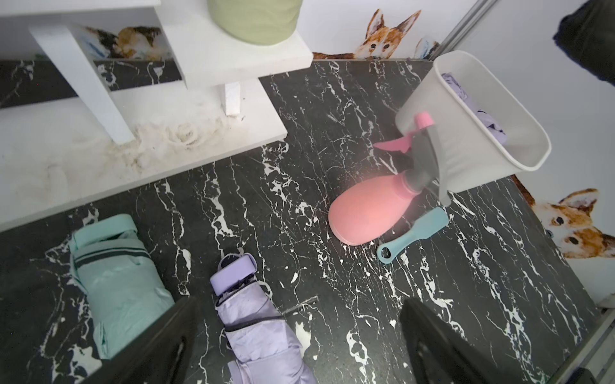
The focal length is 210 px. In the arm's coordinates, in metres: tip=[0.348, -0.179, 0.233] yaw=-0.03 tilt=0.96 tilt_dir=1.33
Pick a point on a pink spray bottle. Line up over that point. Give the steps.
Pink spray bottle: at (369, 206)
Where the gripper would land: (257, 304)
Error right in the picture ≈ 0.126 m
Error up in the picture ≈ 0.105 m
Picture right, in the arm's axes = (cos(yaw), sin(yaw)) = (cos(-0.03), sin(-0.03)) = (1.000, -0.030)
Picture up, in the arm's axes = (-sin(yaw), cos(yaw)) = (0.030, 1.000)
Move = error right × picture right + error up × picture up = 0.126 × (1.000, -0.030) + 0.105 × (0.030, 1.000) = (0.129, 0.101) m
Goal = tip + move = (0.348, -0.179) + (0.129, 0.101) = (0.477, -0.078) m
Distance to move = √(0.129² + 0.101²) = 0.164 m
Lined up before the move (within 0.02 m)? 0.164 ≥ 0.02, so no
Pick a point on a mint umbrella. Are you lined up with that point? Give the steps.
Mint umbrella: at (112, 275)
Where the gripper would land: (257, 304)
Error right in the picture ≈ -0.148 m
Error up in the picture ≈ 0.025 m
Picture right, in the arm's axes = (cos(yaw), sin(yaw)) = (cos(-0.03), sin(-0.03)) = (1.000, -0.030)
Picture up, in the arm's axes = (-sin(yaw), cos(yaw)) = (0.030, 1.000)
Move = error right × picture right + error up × picture up = -0.148 × (1.000, -0.030) + 0.025 × (0.030, 1.000) = (-0.147, 0.029) m
Goal = tip + move = (0.348, -0.179) + (-0.147, 0.029) = (0.201, -0.150) m
Distance to move = √((-0.147)² + 0.029²) = 0.150 m
Lined up (within 0.02 m)? 0.150 ≥ 0.02, so no
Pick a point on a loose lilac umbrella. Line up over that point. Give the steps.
Loose lilac umbrella: at (259, 332)
Where the gripper would land: (257, 304)
Error right in the picture ≈ 0.004 m
Error up in the picture ≈ -0.025 m
Picture right, in the arm's axes = (cos(yaw), sin(yaw)) = (cos(-0.03), sin(-0.03)) = (1.000, -0.030)
Picture up, in the arm's axes = (-sin(yaw), cos(yaw)) = (0.030, 1.000)
Move = error right × picture right + error up × picture up = 0.004 × (1.000, -0.030) + (-0.025) × (0.030, 1.000) = (0.003, -0.025) m
Goal = tip + move = (0.348, -0.179) + (0.003, -0.025) = (0.351, -0.204) m
Distance to move = √(0.003² + (-0.025)²) = 0.025 m
Lined up before the move (within 0.02 m)? 0.025 ≥ 0.02, so no
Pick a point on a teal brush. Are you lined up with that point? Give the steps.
Teal brush: at (415, 233)
Where the gripper would land: (257, 304)
Error right in the picture ≈ 0.272 m
Error up in the picture ≈ 0.104 m
Picture right, in the arm's axes = (cos(yaw), sin(yaw)) = (cos(-0.03), sin(-0.03)) = (1.000, -0.030)
Picture up, in the arm's axes = (-sin(yaw), cos(yaw)) = (0.030, 1.000)
Move = error right × picture right + error up × picture up = 0.272 × (1.000, -0.030) + 0.104 × (0.030, 1.000) = (0.275, 0.096) m
Goal = tip + move = (0.348, -0.179) + (0.275, 0.096) = (0.623, -0.083) m
Distance to move = √(0.275² + 0.096²) = 0.291 m
Lined up (within 0.02 m)? 0.291 ≥ 0.02, so no
